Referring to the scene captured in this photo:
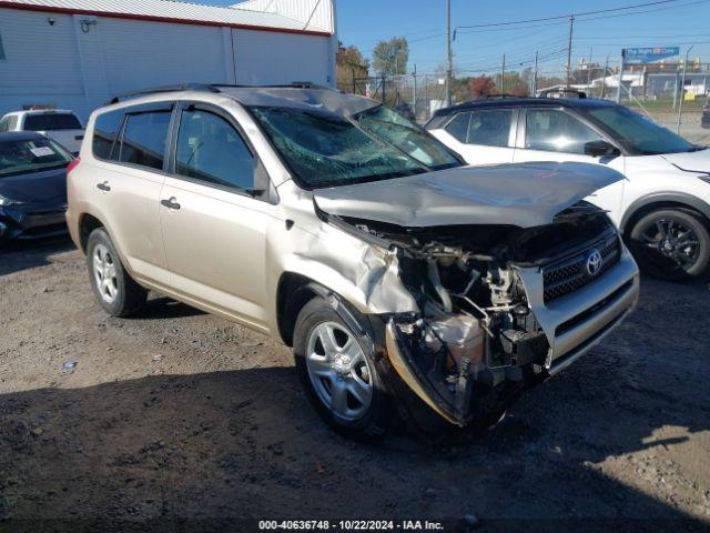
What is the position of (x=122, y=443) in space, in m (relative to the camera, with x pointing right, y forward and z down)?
(-1.34, 3.44, 1.02)

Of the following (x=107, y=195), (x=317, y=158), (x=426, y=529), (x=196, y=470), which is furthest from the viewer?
(x=107, y=195)

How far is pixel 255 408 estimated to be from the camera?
3.77m

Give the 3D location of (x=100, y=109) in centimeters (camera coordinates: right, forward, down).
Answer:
(-233, 547, -144)

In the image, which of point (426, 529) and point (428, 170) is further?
point (428, 170)

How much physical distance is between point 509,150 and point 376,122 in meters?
2.88

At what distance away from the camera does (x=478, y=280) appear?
3.05 m

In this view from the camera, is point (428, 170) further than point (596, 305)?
Yes

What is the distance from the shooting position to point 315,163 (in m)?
3.77

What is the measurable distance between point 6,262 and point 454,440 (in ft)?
22.2

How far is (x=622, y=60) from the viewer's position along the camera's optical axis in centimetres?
1683

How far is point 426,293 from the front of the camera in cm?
299

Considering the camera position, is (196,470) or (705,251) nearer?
(196,470)

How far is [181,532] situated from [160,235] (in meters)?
2.31

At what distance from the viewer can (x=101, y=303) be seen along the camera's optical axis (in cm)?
555

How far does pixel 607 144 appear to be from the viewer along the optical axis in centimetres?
614

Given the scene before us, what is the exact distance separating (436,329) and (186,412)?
5.98 ft

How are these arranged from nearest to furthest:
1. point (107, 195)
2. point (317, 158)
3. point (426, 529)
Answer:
point (426, 529), point (317, 158), point (107, 195)

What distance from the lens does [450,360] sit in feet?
9.27

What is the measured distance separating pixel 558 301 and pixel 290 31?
2848cm

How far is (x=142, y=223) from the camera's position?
15.0 feet

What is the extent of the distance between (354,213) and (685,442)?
2157 millimetres

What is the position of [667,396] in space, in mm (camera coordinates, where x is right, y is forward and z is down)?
(1920, 3678, 801)
